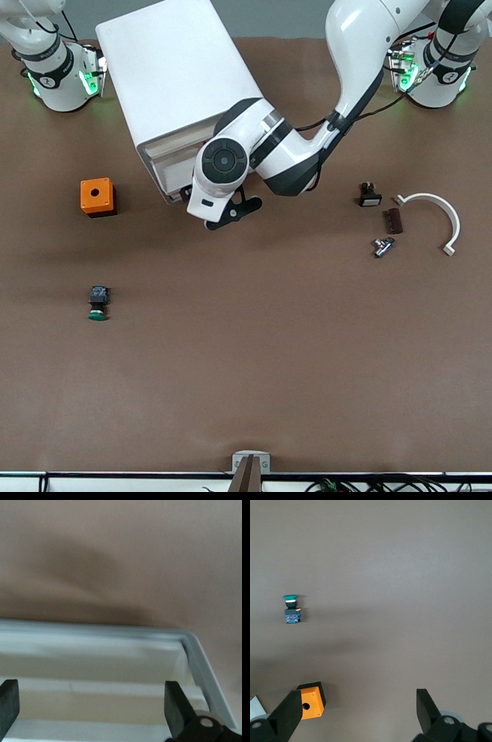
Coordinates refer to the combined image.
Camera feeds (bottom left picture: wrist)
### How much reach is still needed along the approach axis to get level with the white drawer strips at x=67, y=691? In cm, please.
5.1 centimeters

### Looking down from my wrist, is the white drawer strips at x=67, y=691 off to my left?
Yep

